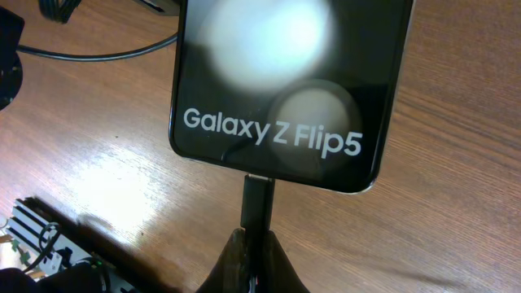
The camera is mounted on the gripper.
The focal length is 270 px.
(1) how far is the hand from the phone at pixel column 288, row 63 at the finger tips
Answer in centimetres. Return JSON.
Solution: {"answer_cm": 6.2}
